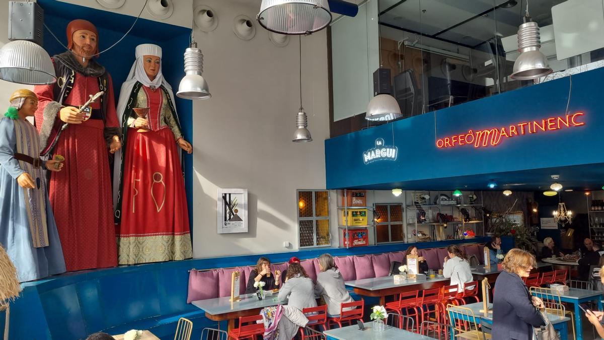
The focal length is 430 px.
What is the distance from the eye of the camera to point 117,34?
23.9ft

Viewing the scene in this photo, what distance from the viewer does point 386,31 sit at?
760 cm

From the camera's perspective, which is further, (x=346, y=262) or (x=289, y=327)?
(x=346, y=262)

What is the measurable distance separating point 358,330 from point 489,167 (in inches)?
111

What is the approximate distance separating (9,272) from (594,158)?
5734mm

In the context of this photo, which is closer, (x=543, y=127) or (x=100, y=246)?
(x=543, y=127)

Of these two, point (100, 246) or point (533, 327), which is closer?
point (533, 327)

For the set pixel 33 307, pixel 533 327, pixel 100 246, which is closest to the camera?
pixel 533 327

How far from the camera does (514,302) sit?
3.73 meters

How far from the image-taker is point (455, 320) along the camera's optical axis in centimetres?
703

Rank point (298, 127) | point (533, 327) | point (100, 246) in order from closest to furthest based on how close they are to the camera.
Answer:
1. point (533, 327)
2. point (100, 246)
3. point (298, 127)

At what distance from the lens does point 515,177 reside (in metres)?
6.80

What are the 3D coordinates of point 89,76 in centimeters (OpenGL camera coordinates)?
(-307, 135, -624)

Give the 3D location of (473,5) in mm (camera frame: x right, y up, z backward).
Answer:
(2520, 2420, -6359)

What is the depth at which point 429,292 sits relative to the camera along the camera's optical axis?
6738 millimetres

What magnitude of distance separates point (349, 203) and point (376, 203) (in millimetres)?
917

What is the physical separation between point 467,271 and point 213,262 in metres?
4.26

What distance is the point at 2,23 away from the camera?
5.88 m

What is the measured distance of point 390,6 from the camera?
7.60 m

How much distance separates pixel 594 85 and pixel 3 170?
6621 mm

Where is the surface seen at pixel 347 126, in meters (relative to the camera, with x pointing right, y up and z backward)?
(0.90, 0.88, -8.67)

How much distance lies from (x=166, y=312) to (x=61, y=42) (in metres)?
4.45

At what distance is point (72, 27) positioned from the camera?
612 centimetres
